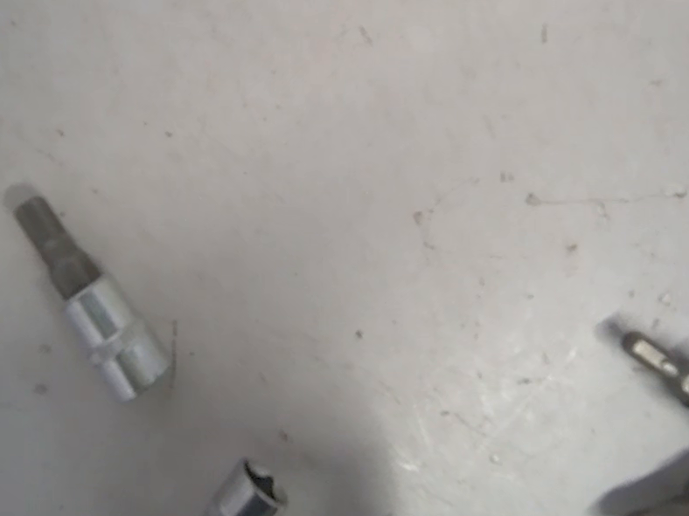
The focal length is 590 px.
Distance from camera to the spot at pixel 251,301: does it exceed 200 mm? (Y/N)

N

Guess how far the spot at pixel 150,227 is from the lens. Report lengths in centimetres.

Looks like 9.8 cm.

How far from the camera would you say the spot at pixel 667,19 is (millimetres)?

Its depth is about 115 mm.

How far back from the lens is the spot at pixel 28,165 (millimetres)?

Maybe 92 mm.

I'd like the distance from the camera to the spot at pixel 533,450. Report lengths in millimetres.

Its depth is about 119 mm.

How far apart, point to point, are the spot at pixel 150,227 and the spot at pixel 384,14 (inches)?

Around 2.1 in, point to point.

